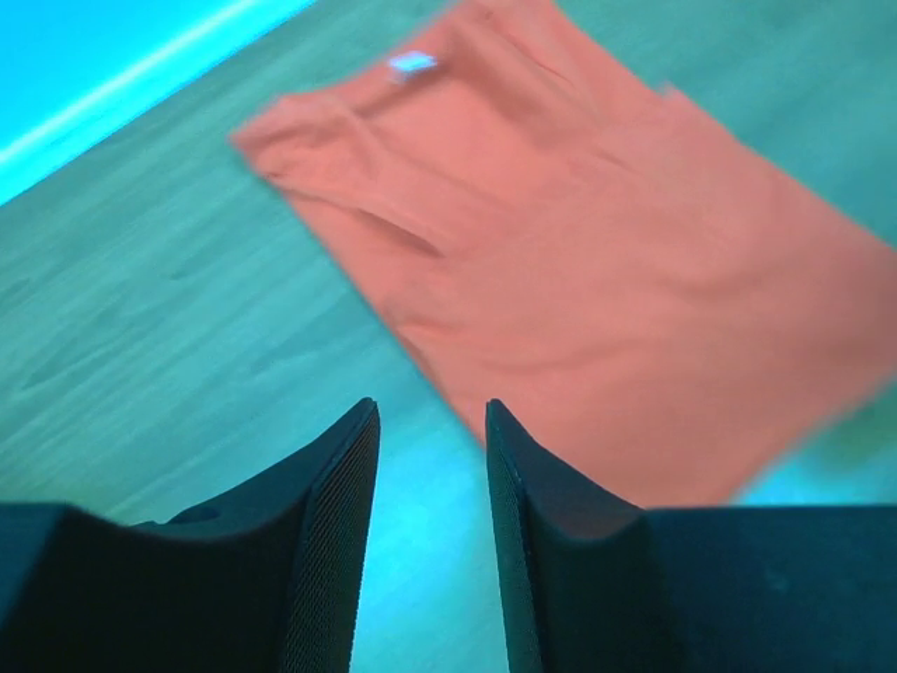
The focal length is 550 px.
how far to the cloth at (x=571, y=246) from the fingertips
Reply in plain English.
Close to 21.2 cm.
